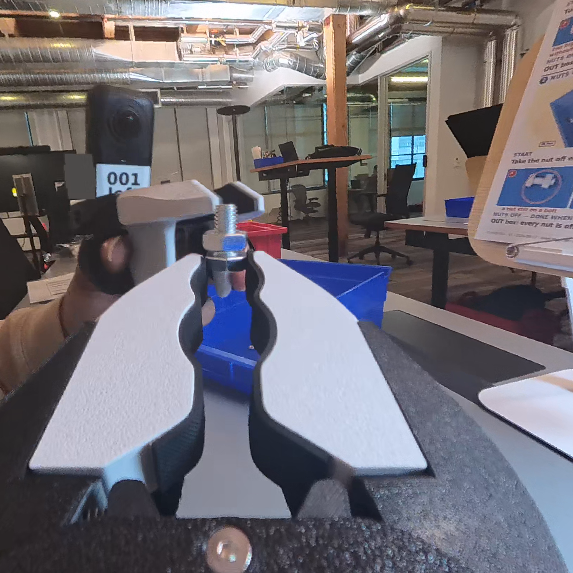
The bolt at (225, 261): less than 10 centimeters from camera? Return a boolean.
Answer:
False
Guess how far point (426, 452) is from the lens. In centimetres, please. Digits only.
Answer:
7.1
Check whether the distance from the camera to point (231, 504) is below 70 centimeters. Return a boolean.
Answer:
True
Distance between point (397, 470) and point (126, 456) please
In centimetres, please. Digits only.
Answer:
4.5
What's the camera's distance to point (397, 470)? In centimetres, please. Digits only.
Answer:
6.7
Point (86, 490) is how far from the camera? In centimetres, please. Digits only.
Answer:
5.6
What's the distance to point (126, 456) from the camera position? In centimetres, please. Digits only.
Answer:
6.1
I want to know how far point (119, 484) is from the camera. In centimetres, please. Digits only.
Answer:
5.7
